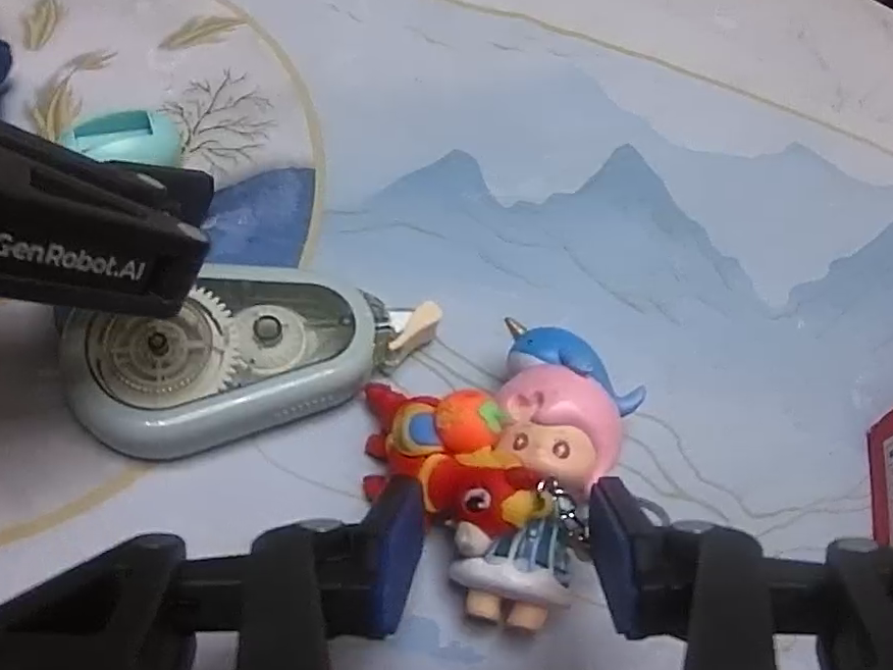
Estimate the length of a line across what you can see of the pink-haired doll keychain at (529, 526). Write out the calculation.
Actual size ≈ 6.3 cm
Edge pixels: (504, 622), (572, 370)
Size in the image = √((572 − 504)² + (622 − 370)²) = 261 px
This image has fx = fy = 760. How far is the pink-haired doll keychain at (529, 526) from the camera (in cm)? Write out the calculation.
Distance from the camera = focal length × actual size / size in the image = 760 × 6.3 / 261 = 18.3 cm
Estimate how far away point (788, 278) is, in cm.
26.7
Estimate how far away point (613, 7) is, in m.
0.333
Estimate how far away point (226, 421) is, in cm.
17.0
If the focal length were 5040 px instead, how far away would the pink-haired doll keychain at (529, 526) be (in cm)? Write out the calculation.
Distance from the camera = focal length × actual size / size in the image = 5040 × 6.3 / 261 = 121.7 cm
